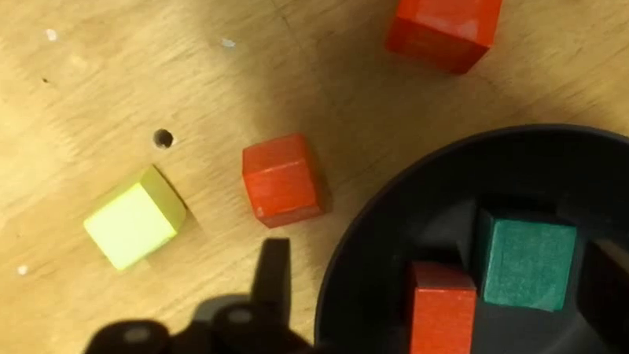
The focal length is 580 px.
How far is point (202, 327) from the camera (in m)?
0.12
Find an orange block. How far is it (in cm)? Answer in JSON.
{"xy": [278, 171], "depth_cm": 24.4}
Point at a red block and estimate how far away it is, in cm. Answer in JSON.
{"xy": [443, 29], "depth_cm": 22.7}
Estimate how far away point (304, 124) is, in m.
0.27
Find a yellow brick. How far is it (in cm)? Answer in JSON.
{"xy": [135, 222], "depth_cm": 25.8}
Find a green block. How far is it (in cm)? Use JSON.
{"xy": [523, 248], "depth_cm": 24.5}
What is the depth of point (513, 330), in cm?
29.1
